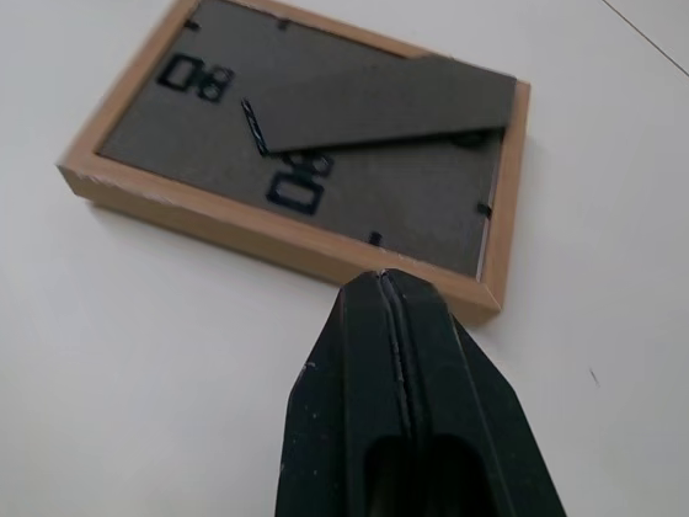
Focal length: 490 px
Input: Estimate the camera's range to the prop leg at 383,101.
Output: Roughly 20.5 centimetres.
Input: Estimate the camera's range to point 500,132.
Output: Roughly 21.3 centimetres.
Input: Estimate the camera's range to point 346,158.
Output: Roughly 19.3 centimetres.
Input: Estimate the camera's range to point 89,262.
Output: Roughly 18.2 centimetres.
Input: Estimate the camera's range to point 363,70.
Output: Roughly 21.1 centimetres.
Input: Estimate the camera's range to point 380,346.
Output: Roughly 6.9 centimetres.
